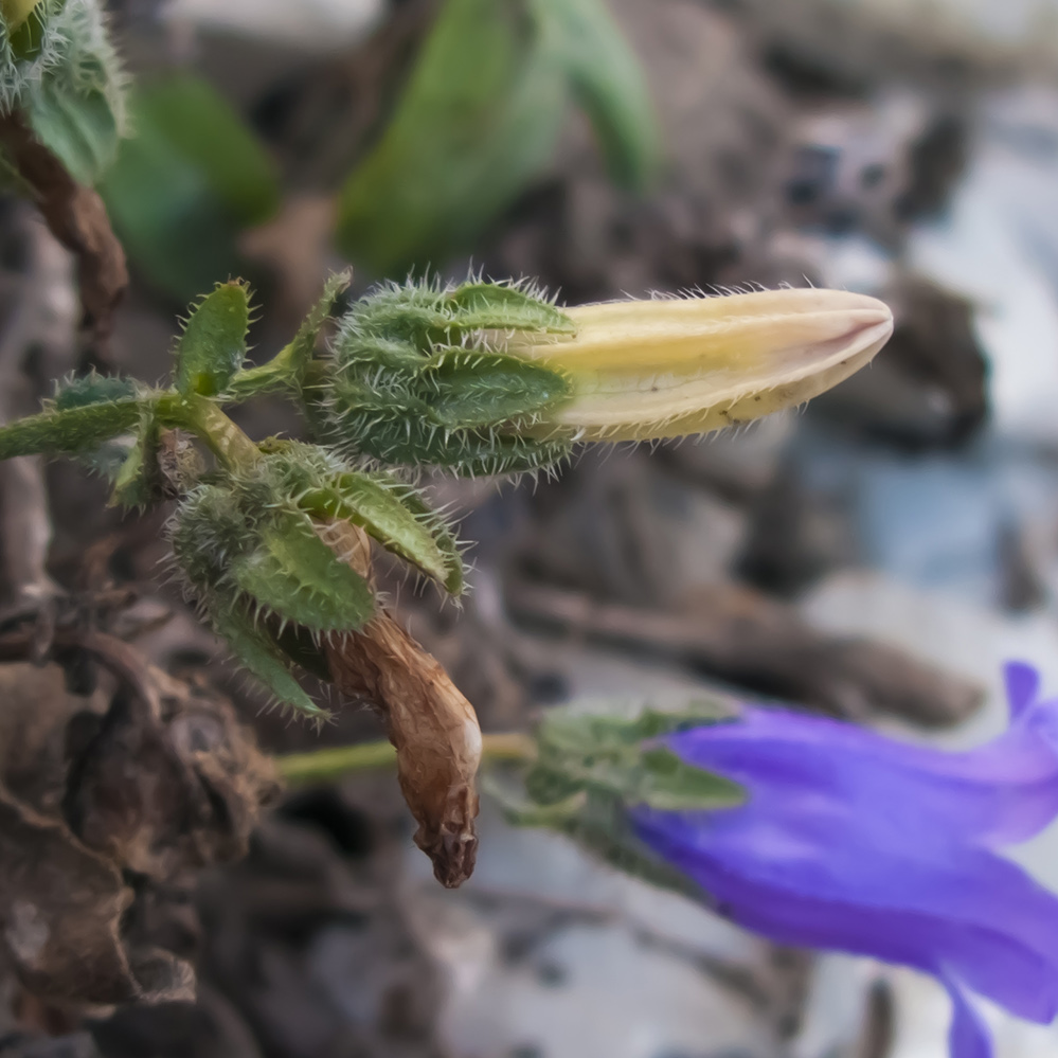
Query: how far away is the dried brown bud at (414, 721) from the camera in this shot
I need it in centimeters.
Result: 8.6 centimeters
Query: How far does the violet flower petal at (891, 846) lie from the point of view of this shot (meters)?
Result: 0.115 meters
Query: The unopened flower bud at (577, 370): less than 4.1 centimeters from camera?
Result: no
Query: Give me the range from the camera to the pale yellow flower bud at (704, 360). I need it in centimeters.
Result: 9.0 centimeters
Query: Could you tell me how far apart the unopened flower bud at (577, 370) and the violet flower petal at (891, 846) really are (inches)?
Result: 1.9 inches
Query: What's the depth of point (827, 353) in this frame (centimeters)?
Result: 9.0 centimeters
